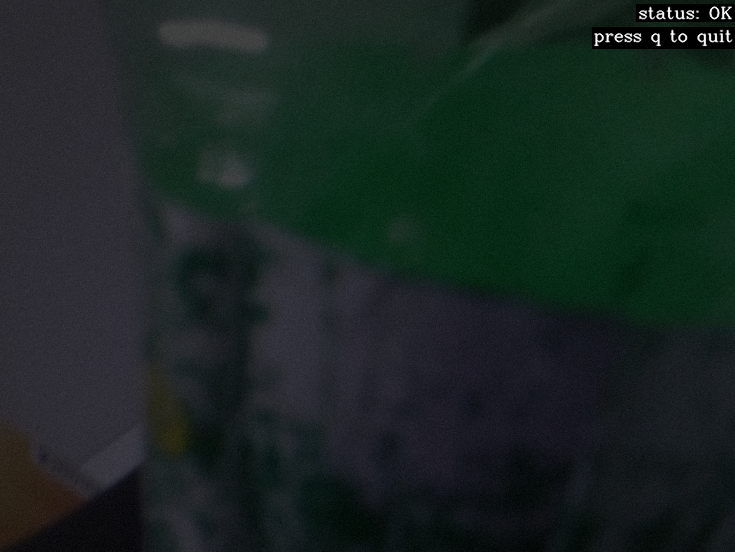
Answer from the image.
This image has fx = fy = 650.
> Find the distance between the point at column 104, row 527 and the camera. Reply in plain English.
Somewhere near 2.9 inches.
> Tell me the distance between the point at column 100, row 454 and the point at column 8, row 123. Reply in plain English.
They're about 9.8 inches apart.
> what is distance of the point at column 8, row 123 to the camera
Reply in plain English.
Its depth is about 15.8 inches.
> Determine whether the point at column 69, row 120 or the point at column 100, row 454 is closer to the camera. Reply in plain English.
The closer one is the point at column 69, row 120.
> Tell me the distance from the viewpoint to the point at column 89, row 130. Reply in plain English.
The camera is 16.3 inches from the point at column 89, row 130.
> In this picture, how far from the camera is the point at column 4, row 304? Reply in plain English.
Looks like 17.6 inches.
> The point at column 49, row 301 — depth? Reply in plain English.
Somewhere near 17.9 inches.
